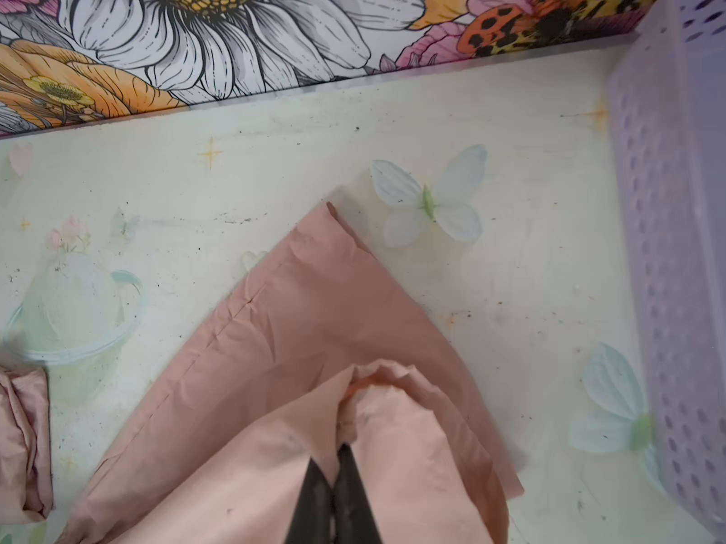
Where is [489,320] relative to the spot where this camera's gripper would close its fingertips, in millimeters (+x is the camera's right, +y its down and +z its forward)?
(122, -13, 192)

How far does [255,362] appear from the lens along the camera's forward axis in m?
0.31

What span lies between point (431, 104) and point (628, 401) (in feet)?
0.94

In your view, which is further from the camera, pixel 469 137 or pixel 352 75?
pixel 352 75

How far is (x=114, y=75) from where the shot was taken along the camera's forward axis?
0.32 metres

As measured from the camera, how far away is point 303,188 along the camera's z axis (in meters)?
0.32

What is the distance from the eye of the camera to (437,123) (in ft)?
0.99

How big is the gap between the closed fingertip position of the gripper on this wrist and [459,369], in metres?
0.21

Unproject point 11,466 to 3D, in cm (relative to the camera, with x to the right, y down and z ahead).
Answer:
(-47.1, 24.3, 34.9)

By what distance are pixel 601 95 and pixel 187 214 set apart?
415mm

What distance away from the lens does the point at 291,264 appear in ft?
1.02

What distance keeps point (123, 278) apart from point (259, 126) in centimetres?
24.9

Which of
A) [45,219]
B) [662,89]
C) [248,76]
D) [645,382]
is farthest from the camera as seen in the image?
[45,219]

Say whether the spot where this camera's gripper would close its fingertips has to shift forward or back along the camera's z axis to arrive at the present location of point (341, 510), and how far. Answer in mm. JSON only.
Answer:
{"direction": "back", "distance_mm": 26}

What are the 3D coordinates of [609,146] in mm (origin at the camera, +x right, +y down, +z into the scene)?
(197, -95, 275)

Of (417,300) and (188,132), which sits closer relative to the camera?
(417,300)

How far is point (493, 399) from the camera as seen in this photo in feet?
0.92

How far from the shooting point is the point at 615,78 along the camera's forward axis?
26.0 centimetres

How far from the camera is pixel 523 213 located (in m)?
0.28

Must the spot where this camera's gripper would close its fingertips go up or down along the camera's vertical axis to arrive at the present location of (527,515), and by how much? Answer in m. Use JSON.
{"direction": "down", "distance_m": 0.141}

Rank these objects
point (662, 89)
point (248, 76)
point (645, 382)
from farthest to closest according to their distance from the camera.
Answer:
point (248, 76), point (645, 382), point (662, 89)

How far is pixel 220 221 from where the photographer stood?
0.34 metres

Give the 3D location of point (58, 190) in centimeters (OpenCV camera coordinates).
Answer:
(-42.5, -10.7, 38.7)

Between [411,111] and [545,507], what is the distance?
35.1 cm

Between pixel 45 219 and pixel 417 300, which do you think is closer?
pixel 417 300

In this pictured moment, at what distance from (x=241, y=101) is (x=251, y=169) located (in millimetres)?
76

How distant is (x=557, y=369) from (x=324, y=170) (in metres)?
0.27
